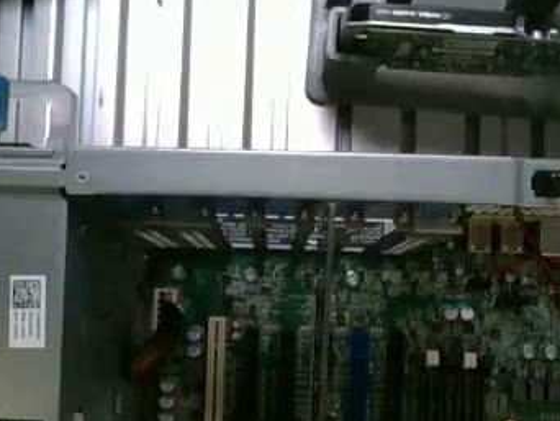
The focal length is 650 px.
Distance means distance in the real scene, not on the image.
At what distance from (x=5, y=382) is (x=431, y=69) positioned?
0.29 m

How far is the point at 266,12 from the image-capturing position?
41.7 cm

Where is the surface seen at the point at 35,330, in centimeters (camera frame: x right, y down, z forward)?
(-8.6, 4.2, 22.1)

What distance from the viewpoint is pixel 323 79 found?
1.315 ft

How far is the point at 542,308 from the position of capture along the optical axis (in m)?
0.37

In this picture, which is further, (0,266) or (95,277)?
(95,277)

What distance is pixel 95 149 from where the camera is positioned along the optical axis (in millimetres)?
227

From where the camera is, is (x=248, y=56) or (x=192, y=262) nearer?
(x=192, y=262)

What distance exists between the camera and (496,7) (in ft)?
1.35

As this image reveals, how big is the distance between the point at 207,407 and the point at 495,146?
23.5 centimetres

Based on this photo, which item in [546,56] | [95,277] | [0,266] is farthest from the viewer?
[546,56]

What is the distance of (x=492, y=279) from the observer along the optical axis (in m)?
0.37

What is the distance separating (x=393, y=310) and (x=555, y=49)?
15.9 cm

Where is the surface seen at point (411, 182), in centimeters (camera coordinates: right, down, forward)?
(4.5, -0.9, 22.7)

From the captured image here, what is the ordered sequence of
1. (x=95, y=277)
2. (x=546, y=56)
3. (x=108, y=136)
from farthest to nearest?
1. (x=108, y=136)
2. (x=546, y=56)
3. (x=95, y=277)

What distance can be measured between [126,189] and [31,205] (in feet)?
0.12

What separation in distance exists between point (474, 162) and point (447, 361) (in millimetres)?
167

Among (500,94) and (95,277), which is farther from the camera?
(500,94)

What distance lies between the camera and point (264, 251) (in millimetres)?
373

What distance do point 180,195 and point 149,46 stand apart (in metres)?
0.21

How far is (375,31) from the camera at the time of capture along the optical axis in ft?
1.10

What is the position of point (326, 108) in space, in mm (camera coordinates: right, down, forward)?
(29, -62, 408)

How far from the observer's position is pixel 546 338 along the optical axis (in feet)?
1.21
